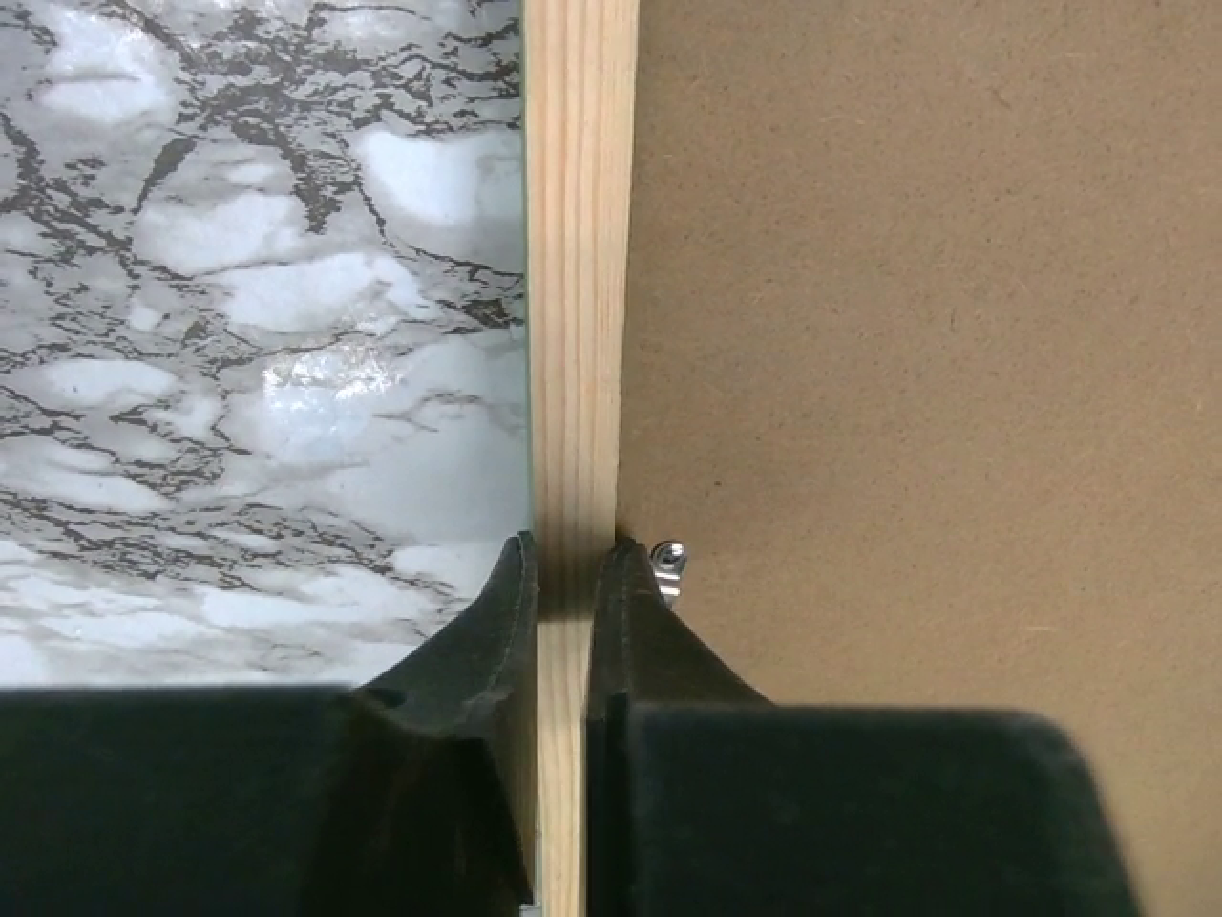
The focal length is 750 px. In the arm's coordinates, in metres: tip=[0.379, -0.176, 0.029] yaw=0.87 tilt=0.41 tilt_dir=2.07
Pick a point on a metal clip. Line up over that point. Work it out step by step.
Metal clip: at (669, 558)
Spot straight below the gripper: (583, 561)
Error right in the image ≈ 0.019 m
Error up in the image ≈ -0.005 m
Image right, in the arm's axes = (cos(yaw), sin(yaw)) = (cos(0.87), sin(0.87)) = (0.645, 0.764)
Image up, in the arm's axes = (-sin(yaw), cos(yaw)) = (-0.764, 0.645)
Move = error right × image right + error up × image up = 0.019 × (0.645, 0.764) + (-0.005) × (-0.764, 0.645) = (0.016, 0.011) m
Target = tip + move = (0.379, -0.176) + (0.016, 0.011) = (0.395, -0.165) m
Distance to move = √(0.016² + 0.011²) = 0.019 m
Lined up before the move (within 0.02 m)? 0.019 < 0.02, so yes
